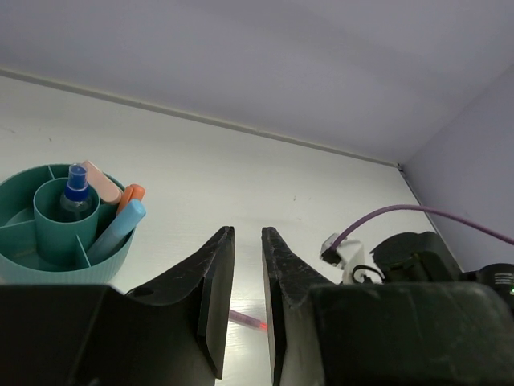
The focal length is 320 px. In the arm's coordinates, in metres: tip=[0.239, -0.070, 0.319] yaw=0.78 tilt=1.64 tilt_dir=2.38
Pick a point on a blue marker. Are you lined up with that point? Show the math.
Blue marker: pixel (125, 221)
Going straight down, the gripper lands at: (141, 382)
Gap right in the image ≈ -0.067 m
Gap up in the image ≈ 0.128 m
Image right, in the arm's axes = (cos(yaw), sin(yaw)) = (cos(0.78), sin(0.78)) = (0.711, 0.703)
Image up, in the arm's axes = (-sin(yaw), cos(yaw)) = (-0.703, 0.711)
Move = gap right × image right + gap up × image up = -0.067 × (0.711, 0.703) + 0.128 × (-0.703, 0.711) = (-0.138, 0.044) m
New position = tip + move = (0.239, -0.070) + (-0.138, 0.044) = (0.101, -0.026) m
Length of the move = √((-0.138)² + 0.044²) = 0.145 m
Lined up (within 0.02 m)? 0.145 ≥ 0.02, so no
